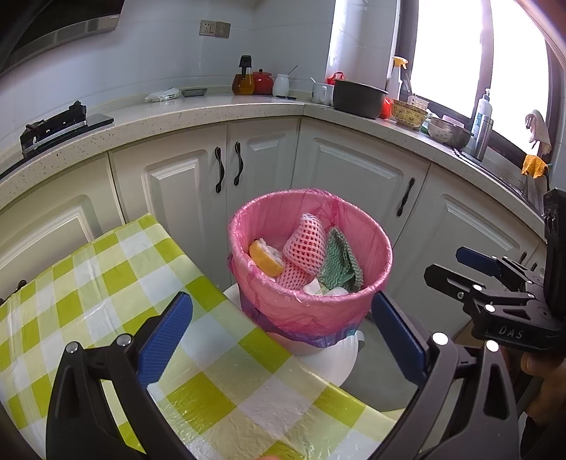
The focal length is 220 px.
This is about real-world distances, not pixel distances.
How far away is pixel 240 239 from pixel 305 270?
0.436 feet

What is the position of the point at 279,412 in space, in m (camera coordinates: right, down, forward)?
(-0.003, 0.190, 0.174)

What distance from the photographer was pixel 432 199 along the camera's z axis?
51.1 cm

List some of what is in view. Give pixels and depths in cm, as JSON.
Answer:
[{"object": "green-checked table", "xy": [106, 283], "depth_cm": 25.8}]

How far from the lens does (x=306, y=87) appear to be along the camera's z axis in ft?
2.65

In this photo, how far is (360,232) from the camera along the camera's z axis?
371 millimetres

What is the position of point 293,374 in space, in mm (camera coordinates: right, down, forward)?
(14, 162, 213)

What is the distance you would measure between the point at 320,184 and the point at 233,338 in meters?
0.63

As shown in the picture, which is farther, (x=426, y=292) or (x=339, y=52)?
(x=339, y=52)

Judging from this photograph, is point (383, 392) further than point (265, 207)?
Yes

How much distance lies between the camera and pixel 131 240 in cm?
34.1

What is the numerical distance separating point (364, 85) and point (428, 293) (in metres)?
0.71

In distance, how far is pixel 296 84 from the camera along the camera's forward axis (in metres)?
0.82

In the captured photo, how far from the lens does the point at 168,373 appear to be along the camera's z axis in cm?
18.6

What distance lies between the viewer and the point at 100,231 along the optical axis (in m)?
0.35

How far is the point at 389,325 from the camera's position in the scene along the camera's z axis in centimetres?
8.1

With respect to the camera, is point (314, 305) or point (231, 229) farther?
point (231, 229)

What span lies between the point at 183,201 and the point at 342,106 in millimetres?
544
